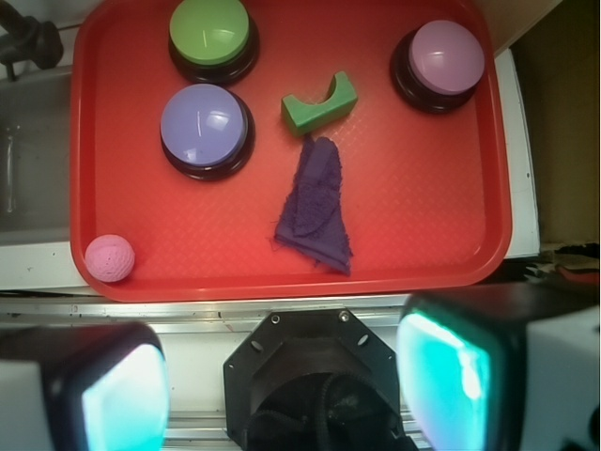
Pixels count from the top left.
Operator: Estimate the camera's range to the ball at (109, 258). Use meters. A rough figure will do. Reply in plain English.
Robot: The camera sees the ball at (109, 258) at a depth of 0.25 m.
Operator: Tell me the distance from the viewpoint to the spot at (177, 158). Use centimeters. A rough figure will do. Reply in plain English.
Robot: From the viewpoint of this photo, the spot at (177, 158) is 26 cm away.
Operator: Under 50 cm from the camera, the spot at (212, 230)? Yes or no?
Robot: Yes.
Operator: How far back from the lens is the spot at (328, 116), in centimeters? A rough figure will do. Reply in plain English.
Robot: The range from the camera to the spot at (328, 116) is 28 cm.
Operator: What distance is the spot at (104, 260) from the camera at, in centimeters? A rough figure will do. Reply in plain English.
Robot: The depth of the spot at (104, 260) is 25 cm.
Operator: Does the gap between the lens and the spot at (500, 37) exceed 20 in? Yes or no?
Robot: No.
